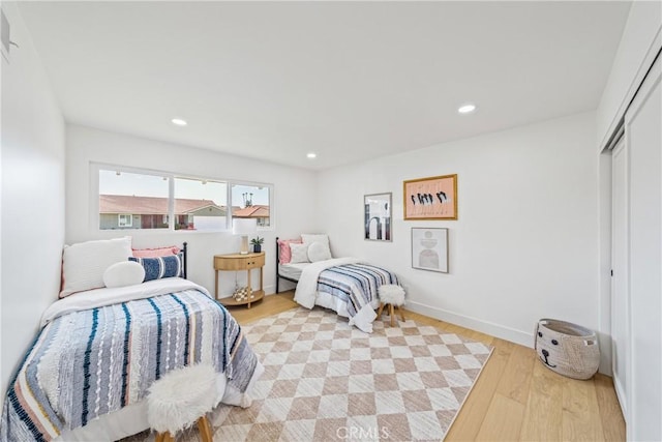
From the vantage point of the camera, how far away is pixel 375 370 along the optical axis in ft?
6.98

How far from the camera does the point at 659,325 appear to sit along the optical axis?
1008mm

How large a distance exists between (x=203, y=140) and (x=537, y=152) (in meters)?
3.75

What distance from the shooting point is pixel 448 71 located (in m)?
1.66

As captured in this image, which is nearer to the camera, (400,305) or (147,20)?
(147,20)

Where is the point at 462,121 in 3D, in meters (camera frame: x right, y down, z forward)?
(1.33, -1.00, 2.47)

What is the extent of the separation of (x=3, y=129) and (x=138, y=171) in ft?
7.50

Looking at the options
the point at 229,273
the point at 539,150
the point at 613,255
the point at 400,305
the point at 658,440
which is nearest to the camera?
the point at 658,440

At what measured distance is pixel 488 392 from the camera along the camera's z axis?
1.87 m

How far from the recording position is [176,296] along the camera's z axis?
201 cm

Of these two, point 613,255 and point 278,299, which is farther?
point 278,299

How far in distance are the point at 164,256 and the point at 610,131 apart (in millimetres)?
4097

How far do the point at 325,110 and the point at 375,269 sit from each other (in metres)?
2.26

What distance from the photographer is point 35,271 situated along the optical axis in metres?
1.49

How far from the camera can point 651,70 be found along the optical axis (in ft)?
3.46

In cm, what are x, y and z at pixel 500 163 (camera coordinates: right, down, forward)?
(187, -64, 271)

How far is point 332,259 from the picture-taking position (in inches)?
163

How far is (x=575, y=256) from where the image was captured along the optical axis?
2.28m

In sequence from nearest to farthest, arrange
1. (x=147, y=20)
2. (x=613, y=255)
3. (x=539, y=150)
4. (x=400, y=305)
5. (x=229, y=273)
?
1. (x=147, y=20)
2. (x=613, y=255)
3. (x=539, y=150)
4. (x=400, y=305)
5. (x=229, y=273)

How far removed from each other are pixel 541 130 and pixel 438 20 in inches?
78.1

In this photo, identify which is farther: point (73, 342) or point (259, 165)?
point (259, 165)

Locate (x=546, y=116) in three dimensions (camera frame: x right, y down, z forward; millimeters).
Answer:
(2051, -994, 2330)

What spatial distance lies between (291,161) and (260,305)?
2.36 m
